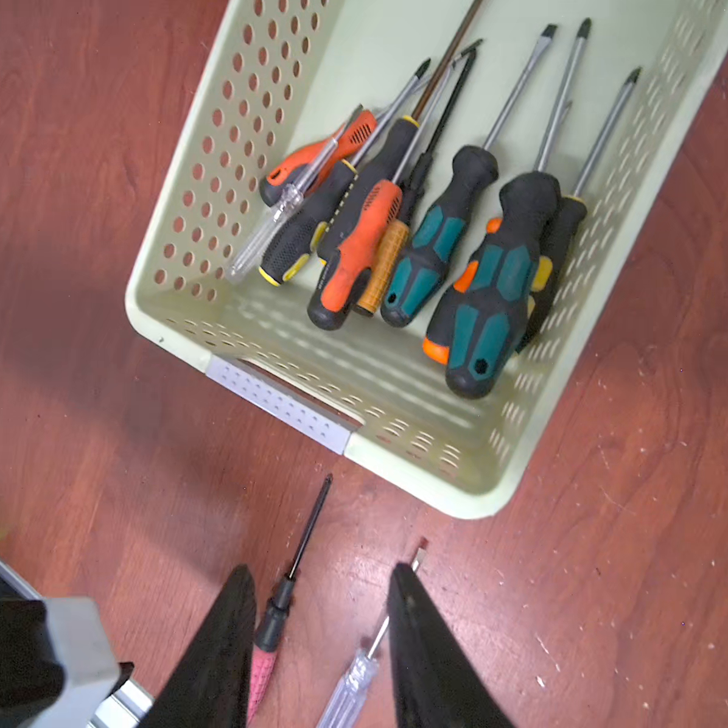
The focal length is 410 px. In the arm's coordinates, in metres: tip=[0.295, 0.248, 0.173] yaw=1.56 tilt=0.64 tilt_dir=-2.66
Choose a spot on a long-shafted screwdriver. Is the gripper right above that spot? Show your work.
Long-shafted screwdriver: at (289, 252)
Spot straight below the gripper: (420, 473)
Error right in the image ≈ -0.077 m
Error up in the image ≈ 0.128 m
Image right, in the arm's axes = (cos(yaw), sin(yaw)) = (cos(1.56), sin(1.56)) = (0.011, 1.000)
Image up, in the arm's axes = (-sin(yaw), cos(yaw)) = (-1.000, 0.011)
Move = error right × image right + error up × image up = -0.077 × (0.011, 1.000) + 0.128 × (-1.000, 0.011) = (-0.129, -0.076) m
Target = tip + move = (0.295, 0.248) + (-0.129, -0.076) = (0.166, 0.172) m
Length of the move = √((-0.129)² + (-0.076)²) = 0.150 m
Lined up (within 0.02 m)? 0.150 ≥ 0.02, so no
